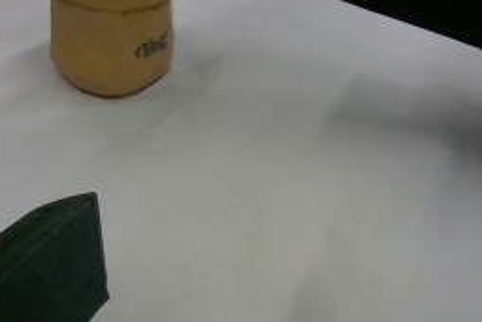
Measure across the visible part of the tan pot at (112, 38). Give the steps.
True span ~ 7.6 cm
Edge pixels: (51, 32), (172, 32)
Span in pixels = 172 - 51 = 121 px
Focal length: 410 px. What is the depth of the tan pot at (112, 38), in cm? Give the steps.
Depth = focal length * true span / span in pixels = 410 * 7.6 / 121 = 25.8 cm
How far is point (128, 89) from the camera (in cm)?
27.4
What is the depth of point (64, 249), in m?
0.073
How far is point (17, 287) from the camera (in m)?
0.061
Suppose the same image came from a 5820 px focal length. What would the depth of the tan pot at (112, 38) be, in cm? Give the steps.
Depth = focal length * true span / span in pixels = 5820 * 7.6 / 121 = 365.6 cm
